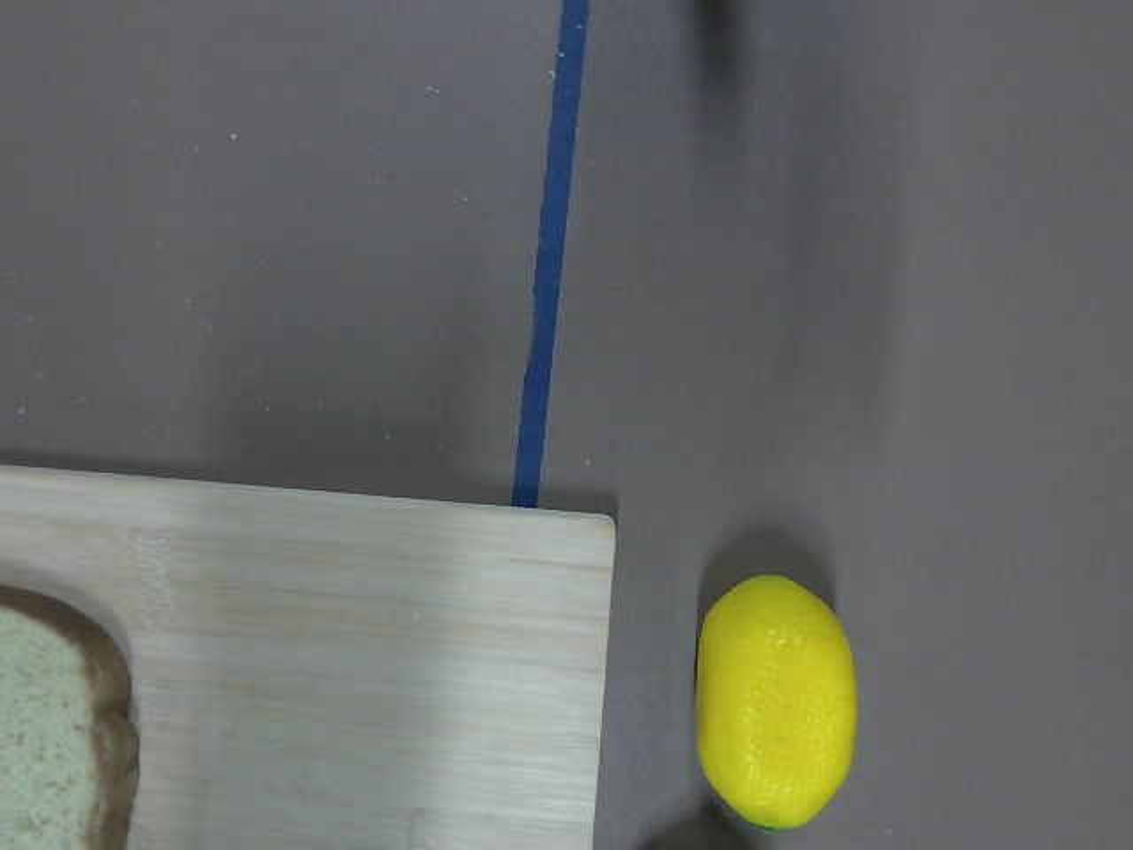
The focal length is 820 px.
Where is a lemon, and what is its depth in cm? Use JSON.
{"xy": [776, 691], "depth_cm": 26.7}
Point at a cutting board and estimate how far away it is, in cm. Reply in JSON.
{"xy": [367, 672], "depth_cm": 30.3}
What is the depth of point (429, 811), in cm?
30.5
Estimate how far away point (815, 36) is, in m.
0.300
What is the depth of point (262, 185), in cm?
31.1
